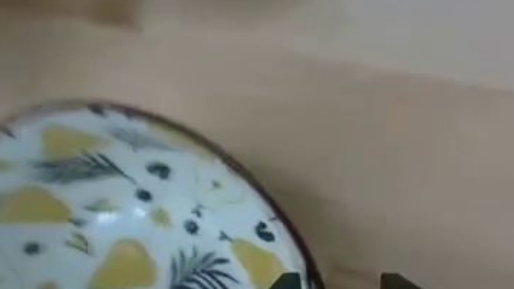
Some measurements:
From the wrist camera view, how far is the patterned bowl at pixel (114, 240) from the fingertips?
97 millimetres
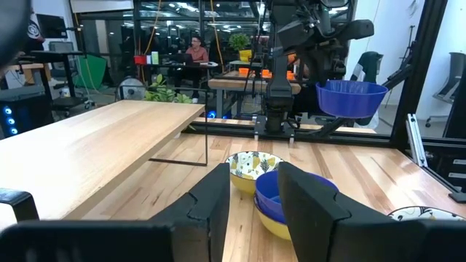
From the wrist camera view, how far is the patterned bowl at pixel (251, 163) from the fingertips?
402 millimetres
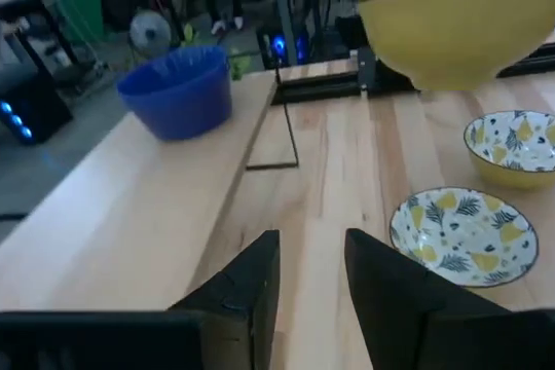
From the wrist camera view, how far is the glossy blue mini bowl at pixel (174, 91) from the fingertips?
249 millimetres
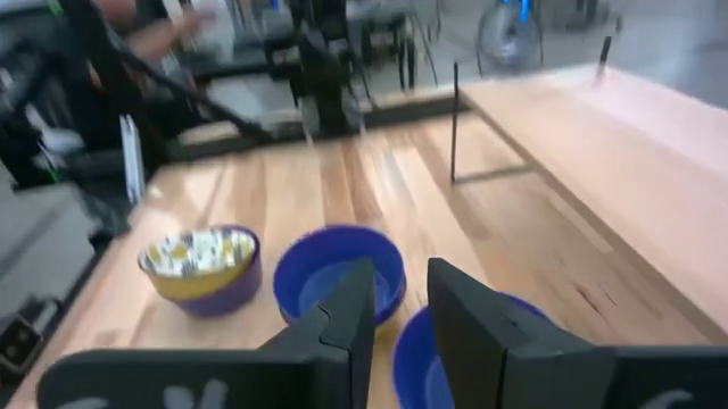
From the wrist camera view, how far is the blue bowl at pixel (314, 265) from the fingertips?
287 millimetres
